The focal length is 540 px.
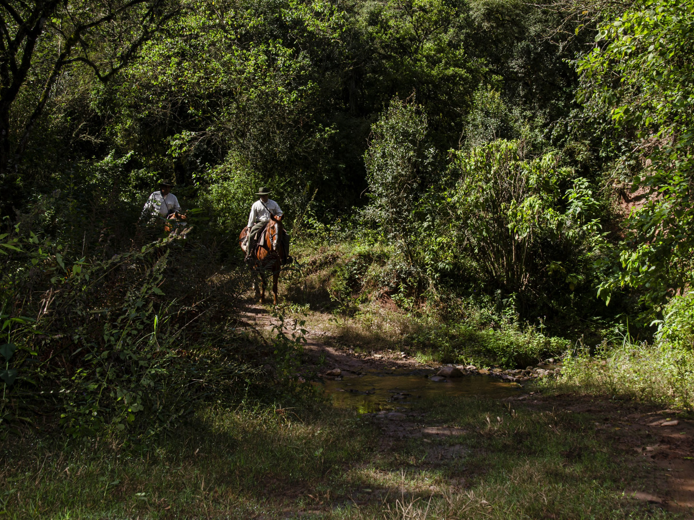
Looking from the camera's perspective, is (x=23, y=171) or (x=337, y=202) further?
(x=337, y=202)

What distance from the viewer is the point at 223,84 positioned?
17991 millimetres

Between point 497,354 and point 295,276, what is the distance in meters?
6.26

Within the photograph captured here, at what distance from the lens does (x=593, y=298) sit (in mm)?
11945

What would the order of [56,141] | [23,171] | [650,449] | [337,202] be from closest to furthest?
[650,449] < [23,171] < [56,141] < [337,202]

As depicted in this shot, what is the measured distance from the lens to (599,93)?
7126mm

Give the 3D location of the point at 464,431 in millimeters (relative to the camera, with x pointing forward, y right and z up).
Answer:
(5326, 1177, -1710)

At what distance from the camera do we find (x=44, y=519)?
9.65 ft

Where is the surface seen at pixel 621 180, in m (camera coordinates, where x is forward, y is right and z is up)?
(11.98, 6.22, 1.79)

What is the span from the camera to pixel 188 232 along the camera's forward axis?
638 centimetres

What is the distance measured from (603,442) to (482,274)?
25.1ft

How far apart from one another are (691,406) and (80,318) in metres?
6.33

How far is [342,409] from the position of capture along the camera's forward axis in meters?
6.05

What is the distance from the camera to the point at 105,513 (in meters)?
3.11

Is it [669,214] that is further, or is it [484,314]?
[484,314]

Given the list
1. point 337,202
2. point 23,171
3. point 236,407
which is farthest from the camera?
point 337,202

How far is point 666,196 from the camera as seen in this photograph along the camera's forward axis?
561cm

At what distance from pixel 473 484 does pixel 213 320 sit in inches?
132

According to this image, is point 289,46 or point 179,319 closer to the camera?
point 179,319

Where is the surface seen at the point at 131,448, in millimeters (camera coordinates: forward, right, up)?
(4113, -1637, -1434)

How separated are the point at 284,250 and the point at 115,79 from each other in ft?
33.3

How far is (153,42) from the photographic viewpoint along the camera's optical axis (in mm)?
17021

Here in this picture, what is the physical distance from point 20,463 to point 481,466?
3.36 meters
